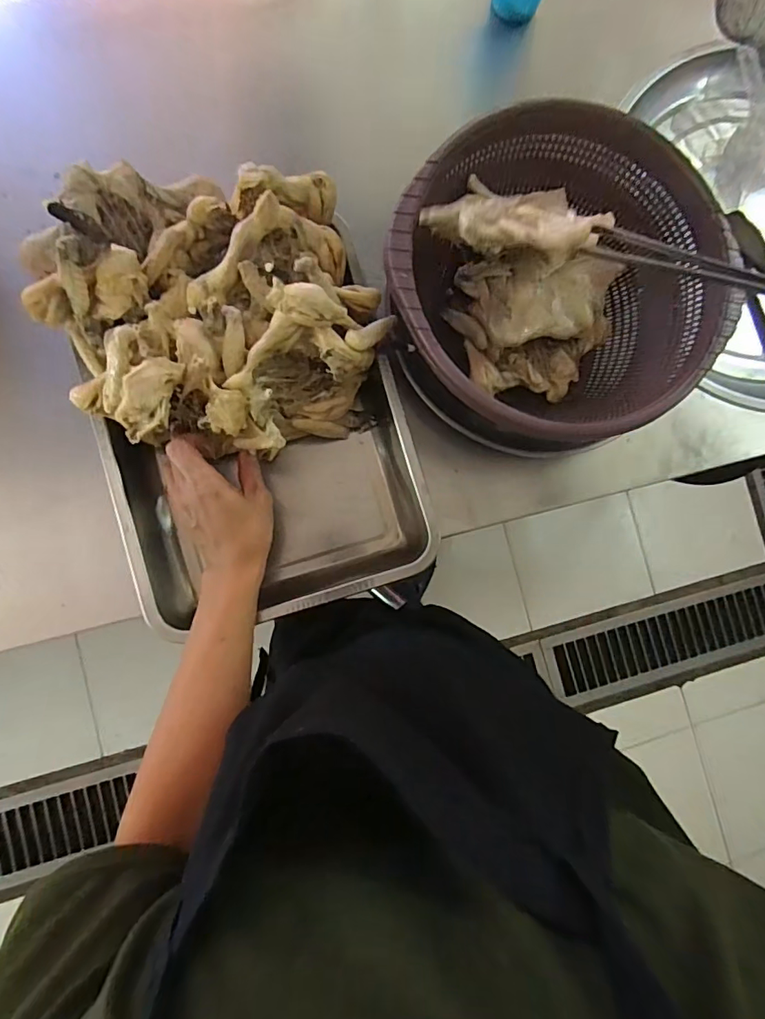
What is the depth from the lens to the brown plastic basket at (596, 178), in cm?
51.4
